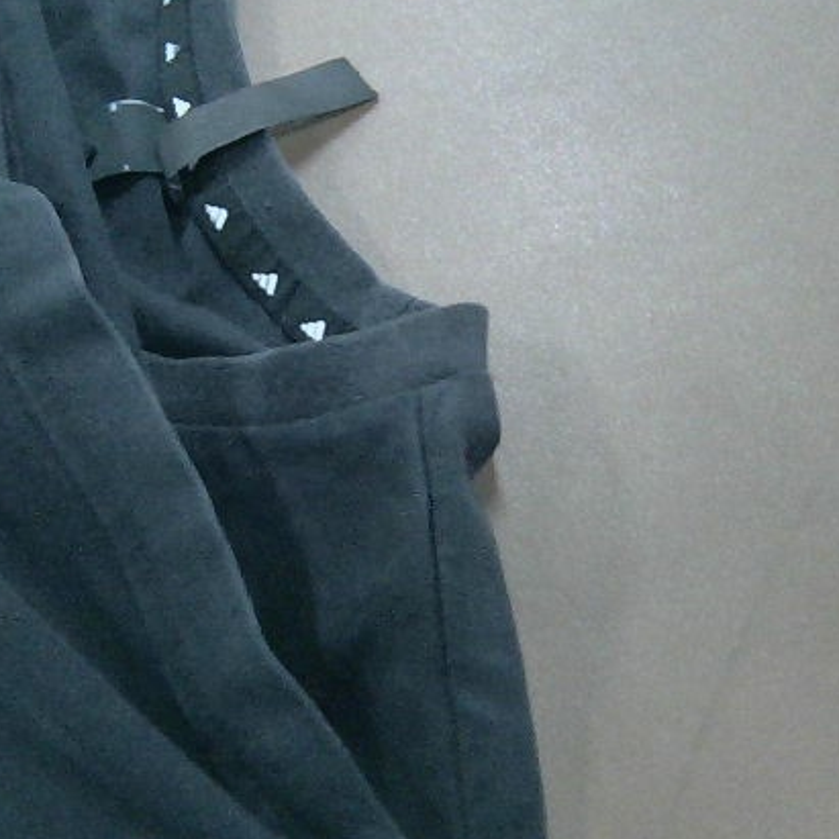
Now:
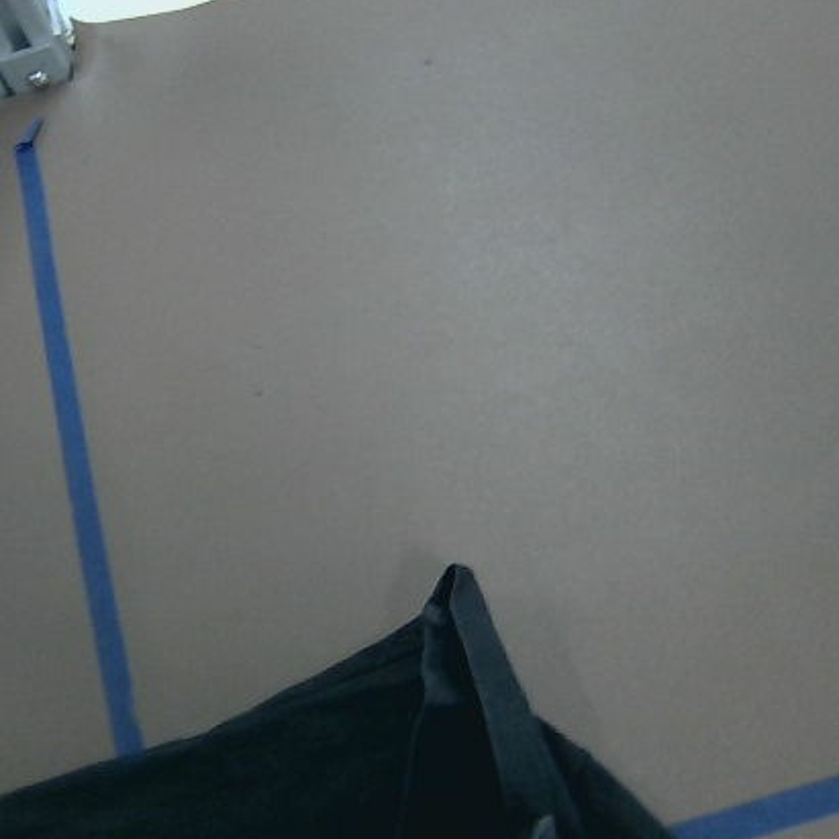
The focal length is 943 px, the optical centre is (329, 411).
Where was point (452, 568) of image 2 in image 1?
out of view
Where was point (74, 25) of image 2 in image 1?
out of view
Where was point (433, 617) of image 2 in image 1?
out of view
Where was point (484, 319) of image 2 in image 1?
out of view
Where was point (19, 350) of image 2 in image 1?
out of view
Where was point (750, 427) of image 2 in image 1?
out of view
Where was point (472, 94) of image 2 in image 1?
out of view
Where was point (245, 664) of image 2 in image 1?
out of view
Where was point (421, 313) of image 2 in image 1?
out of view
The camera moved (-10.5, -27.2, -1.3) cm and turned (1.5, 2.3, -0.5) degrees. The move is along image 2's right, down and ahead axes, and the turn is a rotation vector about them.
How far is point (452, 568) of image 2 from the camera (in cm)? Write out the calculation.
Same point in image 1: out of view, so can't triangulate
Depth by eye ≈ 32.2 cm
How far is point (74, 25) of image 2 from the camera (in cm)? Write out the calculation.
Same point in image 1: out of view, so can't triangulate
Depth by eye ≈ 44.9 cm
